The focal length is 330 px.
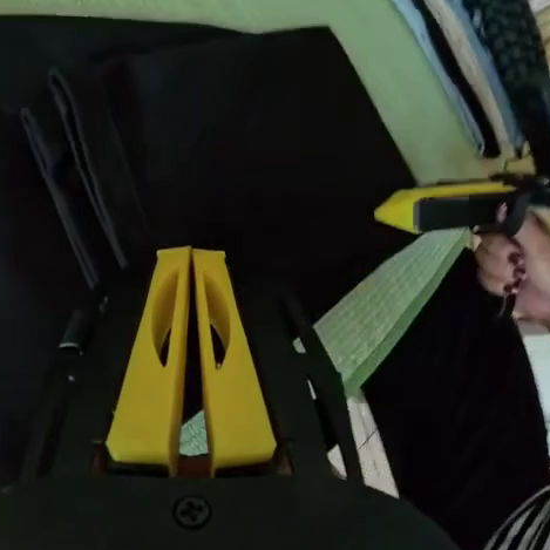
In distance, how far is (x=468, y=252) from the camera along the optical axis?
18.29 inches

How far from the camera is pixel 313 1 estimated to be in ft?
1.193

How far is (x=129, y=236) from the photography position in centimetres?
18.4

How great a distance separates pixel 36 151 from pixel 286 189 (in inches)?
7.28

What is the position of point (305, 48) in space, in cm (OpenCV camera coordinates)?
(4.3, -23.0, 29.9)

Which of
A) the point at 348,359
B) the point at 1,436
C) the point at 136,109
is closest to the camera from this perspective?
the point at 1,436

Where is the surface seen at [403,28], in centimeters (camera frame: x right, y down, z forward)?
(28.2, -46.9, 53.2)

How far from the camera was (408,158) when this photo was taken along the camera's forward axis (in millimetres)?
420

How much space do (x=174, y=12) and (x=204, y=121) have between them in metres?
0.135

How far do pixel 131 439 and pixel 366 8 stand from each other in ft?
2.142

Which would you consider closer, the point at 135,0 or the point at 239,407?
the point at 239,407

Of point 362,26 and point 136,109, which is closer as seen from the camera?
point 136,109

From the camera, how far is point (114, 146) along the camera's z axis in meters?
0.180

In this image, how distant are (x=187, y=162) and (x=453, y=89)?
0.627 m

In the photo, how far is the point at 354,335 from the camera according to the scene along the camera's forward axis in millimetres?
308

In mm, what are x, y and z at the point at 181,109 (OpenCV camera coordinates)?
(-62, -118, 211)

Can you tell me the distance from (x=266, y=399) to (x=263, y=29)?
0.362 meters

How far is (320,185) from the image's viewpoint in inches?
11.15

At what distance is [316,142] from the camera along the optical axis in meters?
0.285

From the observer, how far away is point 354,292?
12.49 inches

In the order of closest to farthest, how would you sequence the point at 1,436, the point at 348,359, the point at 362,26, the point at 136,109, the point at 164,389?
the point at 164,389 < the point at 1,436 < the point at 136,109 < the point at 348,359 < the point at 362,26

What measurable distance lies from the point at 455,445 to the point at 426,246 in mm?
247
